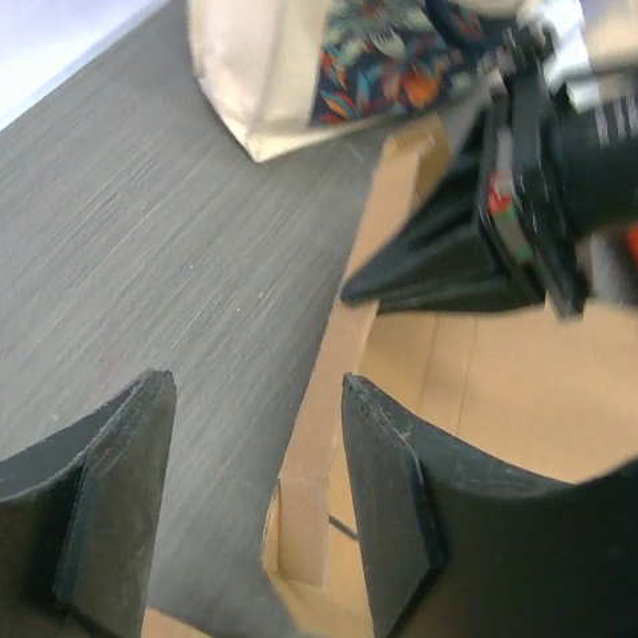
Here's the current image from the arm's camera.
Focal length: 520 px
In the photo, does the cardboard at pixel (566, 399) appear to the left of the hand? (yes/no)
No.
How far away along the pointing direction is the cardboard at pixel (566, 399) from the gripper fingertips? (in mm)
Around 104 mm.
